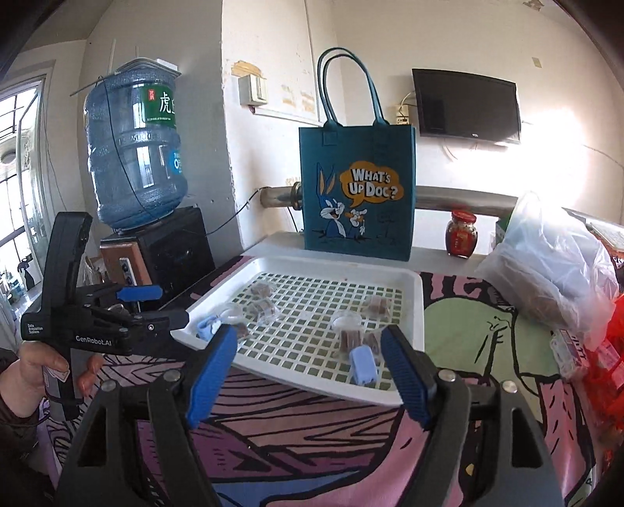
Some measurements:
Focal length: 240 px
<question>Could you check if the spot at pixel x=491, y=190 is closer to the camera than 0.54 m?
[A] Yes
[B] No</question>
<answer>B</answer>
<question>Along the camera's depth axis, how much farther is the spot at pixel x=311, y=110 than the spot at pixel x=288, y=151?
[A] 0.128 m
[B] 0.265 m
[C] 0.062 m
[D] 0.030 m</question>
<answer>A</answer>
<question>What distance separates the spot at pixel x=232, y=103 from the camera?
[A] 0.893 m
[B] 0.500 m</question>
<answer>B</answer>
